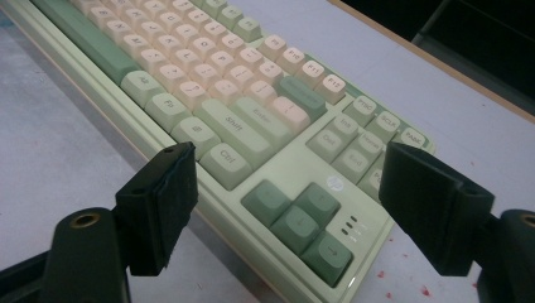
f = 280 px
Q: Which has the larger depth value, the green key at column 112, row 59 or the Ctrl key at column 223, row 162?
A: The green key
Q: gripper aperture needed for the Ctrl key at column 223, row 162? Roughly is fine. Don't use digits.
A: Two centimetres
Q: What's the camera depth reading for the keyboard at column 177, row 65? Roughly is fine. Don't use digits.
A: Eighteen centimetres
